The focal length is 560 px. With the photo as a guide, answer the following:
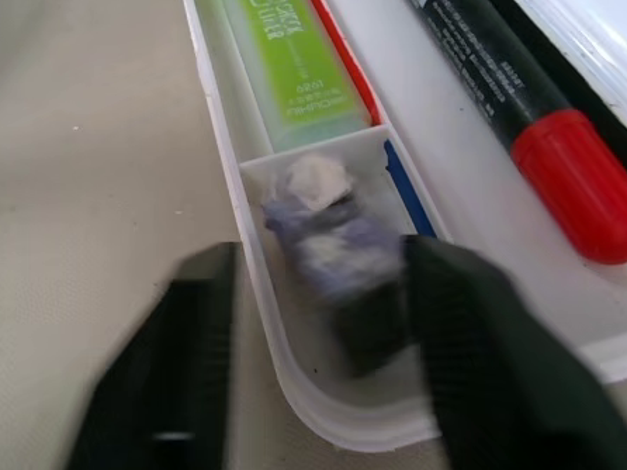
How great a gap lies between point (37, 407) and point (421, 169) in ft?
0.363

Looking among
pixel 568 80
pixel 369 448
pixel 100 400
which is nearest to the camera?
pixel 100 400

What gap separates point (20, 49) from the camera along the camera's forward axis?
20.4cm

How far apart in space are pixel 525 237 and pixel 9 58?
0.192m

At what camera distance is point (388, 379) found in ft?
0.381

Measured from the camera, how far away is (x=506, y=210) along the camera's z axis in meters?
0.138

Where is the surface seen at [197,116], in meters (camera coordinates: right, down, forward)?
(-0.037, -0.038, 0.174)

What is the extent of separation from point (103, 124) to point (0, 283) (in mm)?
60

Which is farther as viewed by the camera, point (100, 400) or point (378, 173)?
point (378, 173)

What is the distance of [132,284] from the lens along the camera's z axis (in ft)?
0.459

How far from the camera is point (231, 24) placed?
0.177 meters

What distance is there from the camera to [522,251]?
0.430ft

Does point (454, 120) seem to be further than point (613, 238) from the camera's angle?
Yes

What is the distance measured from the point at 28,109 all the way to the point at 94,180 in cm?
4.8

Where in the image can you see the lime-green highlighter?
(277,42)

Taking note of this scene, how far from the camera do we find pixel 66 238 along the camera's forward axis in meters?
0.150

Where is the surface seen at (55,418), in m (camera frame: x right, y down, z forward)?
(-0.058, 0.041, 0.122)

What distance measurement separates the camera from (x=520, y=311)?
74 mm
